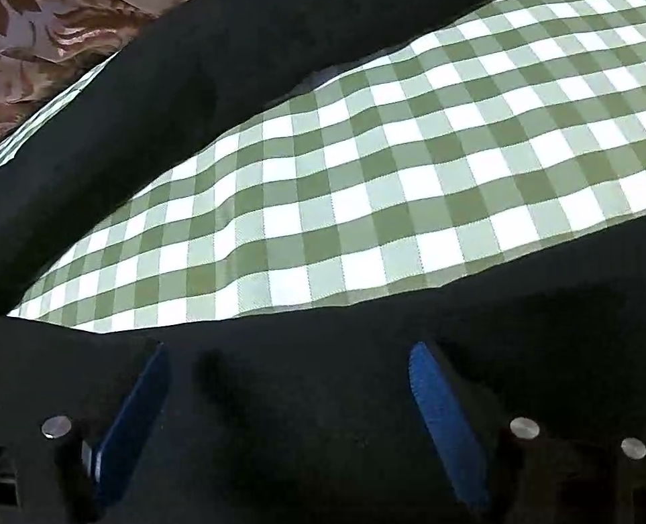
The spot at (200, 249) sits 18.3 centimetres from the camera.
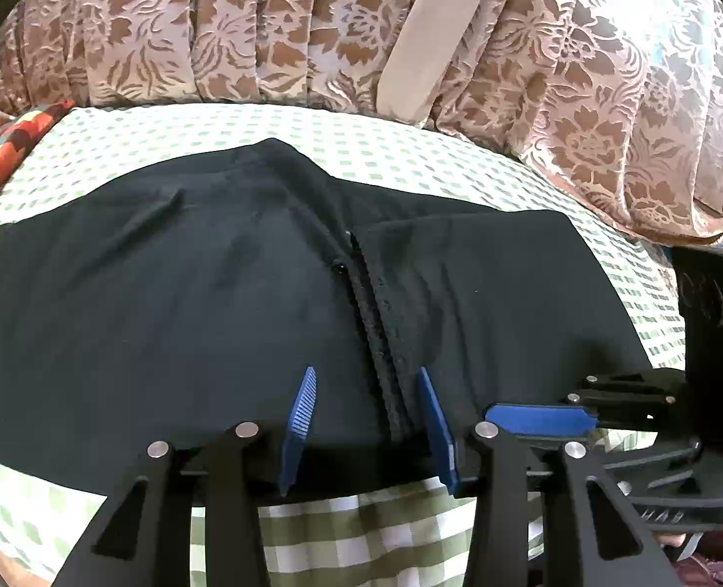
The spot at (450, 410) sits 9.0 centimetres from the camera.
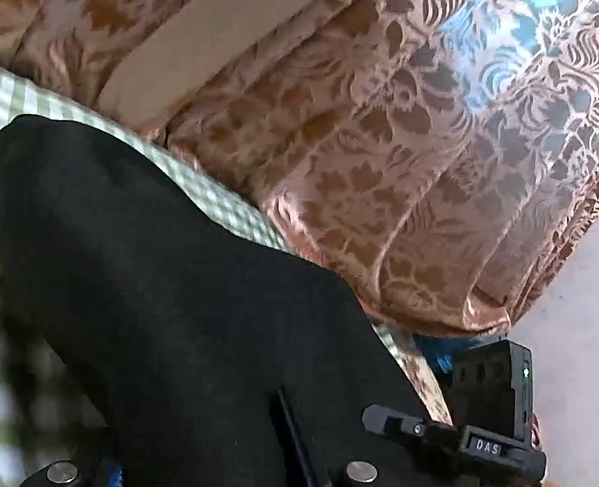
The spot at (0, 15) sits 25.8 centimetres from the camera.
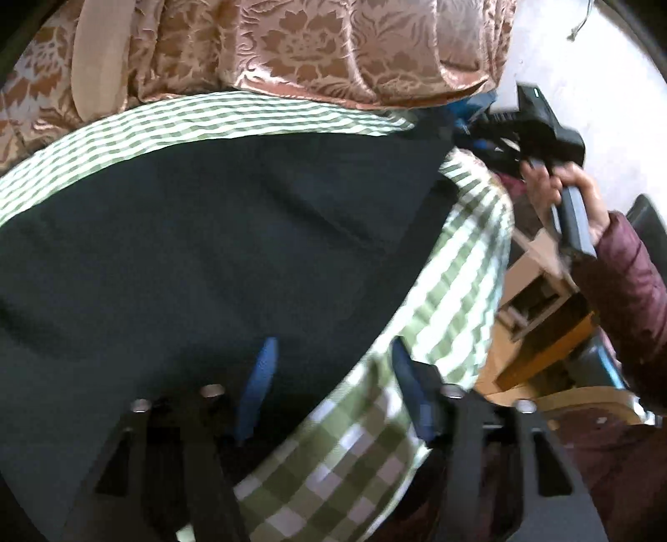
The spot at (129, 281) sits 11.6 centimetres from the camera.
